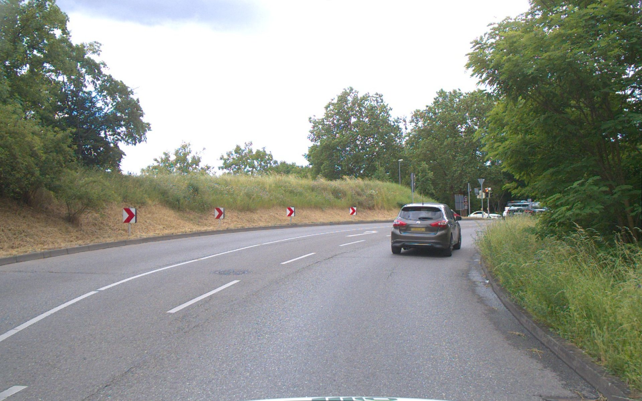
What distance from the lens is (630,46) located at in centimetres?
800

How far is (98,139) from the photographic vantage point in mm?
25710

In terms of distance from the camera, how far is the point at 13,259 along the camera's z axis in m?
12.2

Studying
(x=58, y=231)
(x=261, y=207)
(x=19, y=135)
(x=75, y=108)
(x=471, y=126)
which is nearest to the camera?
(x=19, y=135)

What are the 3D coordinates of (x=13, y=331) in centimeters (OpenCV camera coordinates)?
(-350, 143, 604)

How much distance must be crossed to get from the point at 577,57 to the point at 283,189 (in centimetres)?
3004

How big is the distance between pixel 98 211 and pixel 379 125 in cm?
5575

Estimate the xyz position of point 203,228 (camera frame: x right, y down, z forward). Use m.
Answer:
(-5.81, 1.40, 25.60)

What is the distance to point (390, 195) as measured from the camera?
1902 inches

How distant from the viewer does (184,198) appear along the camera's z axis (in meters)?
27.9

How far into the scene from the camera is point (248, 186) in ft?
116

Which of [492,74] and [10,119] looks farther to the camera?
[10,119]

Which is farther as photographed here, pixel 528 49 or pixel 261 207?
pixel 261 207

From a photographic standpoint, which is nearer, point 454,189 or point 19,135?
point 19,135

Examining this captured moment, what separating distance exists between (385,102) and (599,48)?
6842 cm

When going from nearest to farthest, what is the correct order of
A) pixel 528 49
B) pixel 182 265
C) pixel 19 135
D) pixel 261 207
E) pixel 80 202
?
pixel 528 49 < pixel 182 265 < pixel 19 135 < pixel 80 202 < pixel 261 207

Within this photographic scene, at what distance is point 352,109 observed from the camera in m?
73.0

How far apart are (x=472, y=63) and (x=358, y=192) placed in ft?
116

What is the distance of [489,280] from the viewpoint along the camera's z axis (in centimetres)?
1068

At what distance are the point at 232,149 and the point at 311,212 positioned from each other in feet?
90.9

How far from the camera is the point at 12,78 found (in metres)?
20.0

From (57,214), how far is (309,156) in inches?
2301

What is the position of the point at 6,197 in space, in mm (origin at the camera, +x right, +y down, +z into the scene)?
(-10225, 0, 17272)
